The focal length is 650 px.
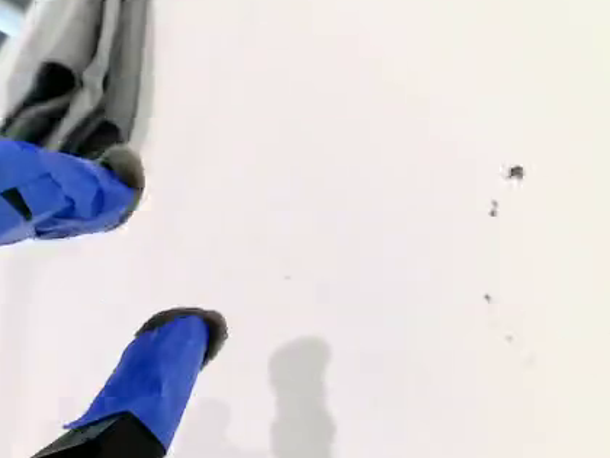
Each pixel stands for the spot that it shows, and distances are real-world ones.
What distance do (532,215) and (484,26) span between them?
0.063m

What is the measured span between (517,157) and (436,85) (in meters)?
0.041

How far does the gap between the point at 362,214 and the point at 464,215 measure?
0.033 metres

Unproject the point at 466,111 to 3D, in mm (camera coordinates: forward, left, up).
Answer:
(173, -41, 30)

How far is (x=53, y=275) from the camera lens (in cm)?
33.0

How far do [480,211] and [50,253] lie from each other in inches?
10.24

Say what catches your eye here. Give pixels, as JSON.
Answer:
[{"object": "towel", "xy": [76, 54]}]

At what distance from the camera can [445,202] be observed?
0.538ft

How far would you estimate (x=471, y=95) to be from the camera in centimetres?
17.4

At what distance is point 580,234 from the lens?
135 mm

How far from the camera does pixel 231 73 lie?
0.290 m

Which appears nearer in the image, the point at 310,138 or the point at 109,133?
the point at 310,138

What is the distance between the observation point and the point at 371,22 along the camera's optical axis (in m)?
0.225

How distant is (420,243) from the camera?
16.4 centimetres

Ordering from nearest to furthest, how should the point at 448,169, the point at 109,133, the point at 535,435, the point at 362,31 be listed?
the point at 535,435
the point at 448,169
the point at 362,31
the point at 109,133

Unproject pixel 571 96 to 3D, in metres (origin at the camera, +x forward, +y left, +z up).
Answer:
(0.152, -0.058, 0.029)

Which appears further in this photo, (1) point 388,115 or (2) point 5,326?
(2) point 5,326

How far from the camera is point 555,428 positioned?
12.2 centimetres
